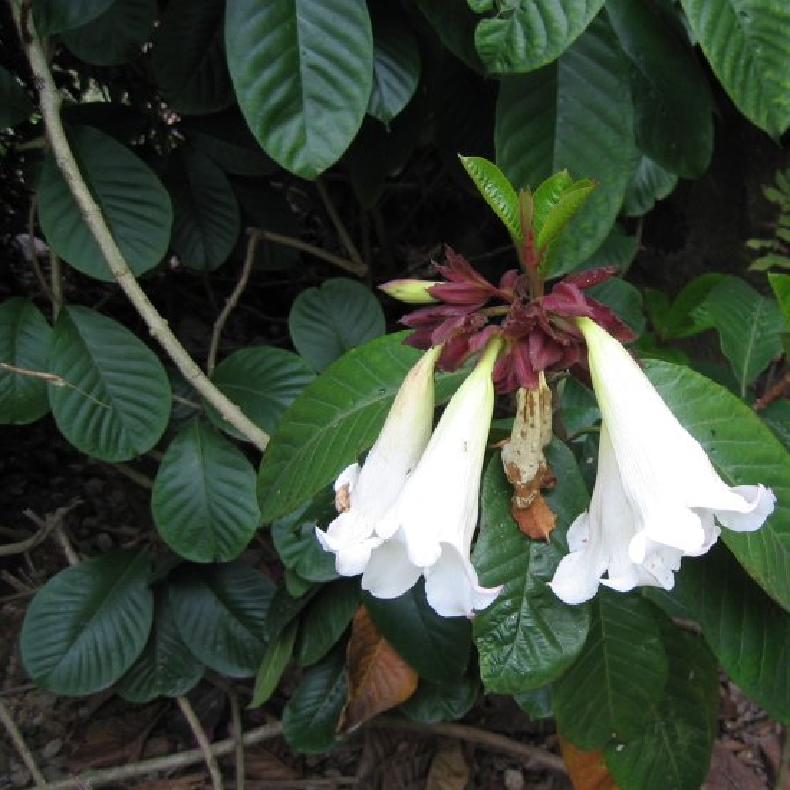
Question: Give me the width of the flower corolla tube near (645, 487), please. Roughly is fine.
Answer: 7 centimetres

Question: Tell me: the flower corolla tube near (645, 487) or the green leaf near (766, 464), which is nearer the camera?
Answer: the flower corolla tube

